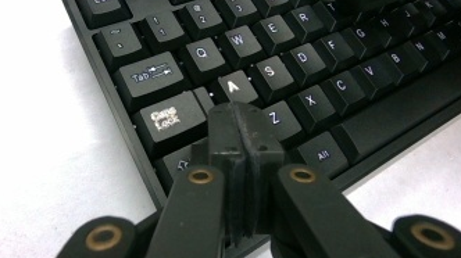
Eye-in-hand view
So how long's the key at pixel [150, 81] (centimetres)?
about 2.5 centimetres
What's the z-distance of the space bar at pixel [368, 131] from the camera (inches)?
about 5.0 inches
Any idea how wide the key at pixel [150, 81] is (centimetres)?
about 1.7 centimetres
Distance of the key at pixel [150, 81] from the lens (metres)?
about 0.116 metres
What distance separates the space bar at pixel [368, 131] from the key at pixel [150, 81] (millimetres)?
about 93 millimetres
